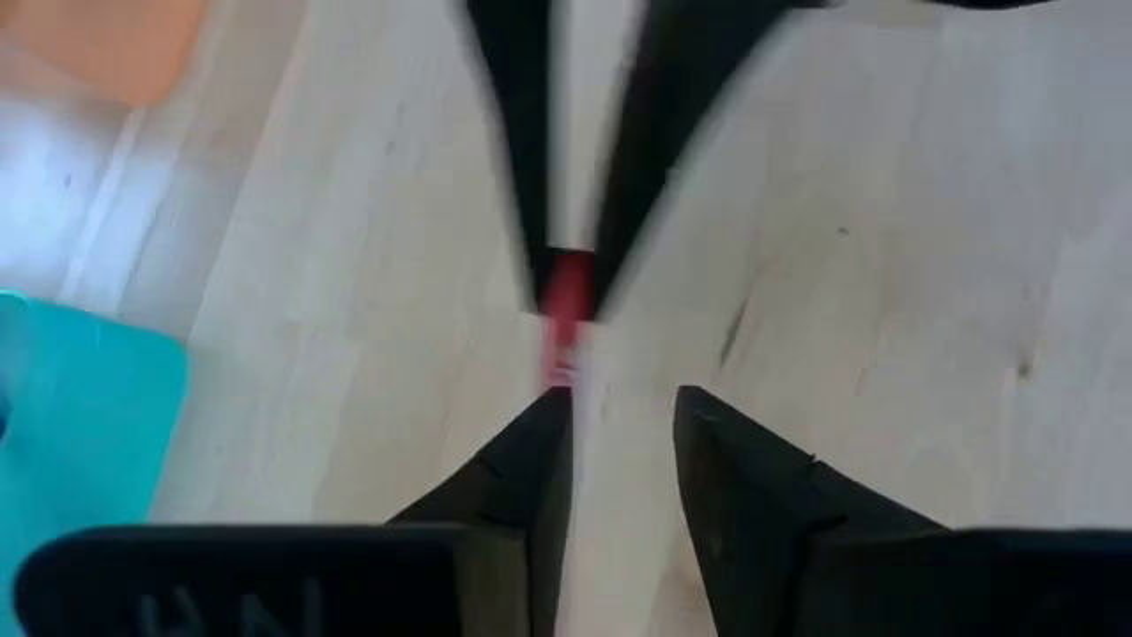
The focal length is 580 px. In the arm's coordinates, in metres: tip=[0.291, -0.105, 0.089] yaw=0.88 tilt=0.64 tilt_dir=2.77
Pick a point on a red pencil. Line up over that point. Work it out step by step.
Red pencil: at (566, 291)
Going straight down, the gripper lands at: (663, 446)
Gap right in the image ≈ -0.012 m
Gap up in the image ≈ 0.027 m
Image right, in the arm's axes = (cos(yaw), sin(yaw)) = (cos(0.88), sin(0.88)) = (0.637, 0.771)
Image up, in the arm's axes = (-sin(yaw), cos(yaw)) = (-0.771, 0.637)
Move = gap right × image right + gap up × image up = -0.012 × (0.637, 0.771) + 0.027 × (-0.771, 0.637) = (-0.028, 0.008) m
New position = tip + move = (0.291, -0.105) + (-0.028, 0.008) = (0.263, -0.097) m
Distance to move = √((-0.028)² + 0.008²) = 0.029 m
Lined up already (within 0.02 m)? 0.029 ≥ 0.02, so no
